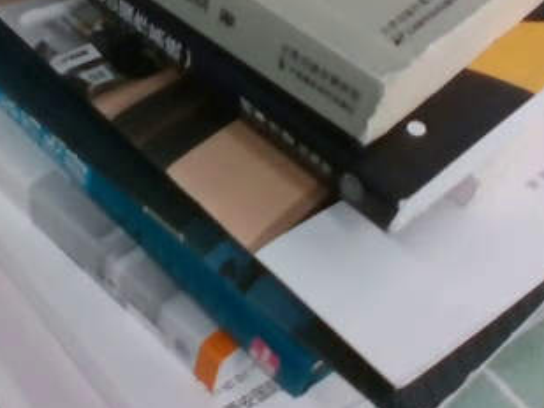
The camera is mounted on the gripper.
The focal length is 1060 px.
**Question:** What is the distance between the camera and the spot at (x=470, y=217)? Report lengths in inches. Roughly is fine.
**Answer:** 12

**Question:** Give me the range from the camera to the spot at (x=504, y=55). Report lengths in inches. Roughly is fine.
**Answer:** 11

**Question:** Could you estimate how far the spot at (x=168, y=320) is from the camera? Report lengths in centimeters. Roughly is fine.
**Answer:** 32

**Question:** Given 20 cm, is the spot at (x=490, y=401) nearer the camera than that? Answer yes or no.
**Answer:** no

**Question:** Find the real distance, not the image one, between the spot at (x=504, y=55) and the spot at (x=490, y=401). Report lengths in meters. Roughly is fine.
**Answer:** 0.16

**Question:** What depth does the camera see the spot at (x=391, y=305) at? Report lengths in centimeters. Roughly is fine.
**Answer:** 27

